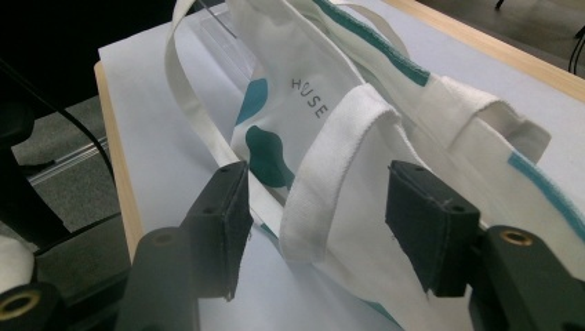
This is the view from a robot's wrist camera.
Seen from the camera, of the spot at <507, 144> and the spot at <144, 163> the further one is the spot at <144, 163>.
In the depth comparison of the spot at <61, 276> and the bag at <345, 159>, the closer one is the bag at <345, 159>.
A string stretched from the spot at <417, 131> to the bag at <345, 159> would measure 61 mm.
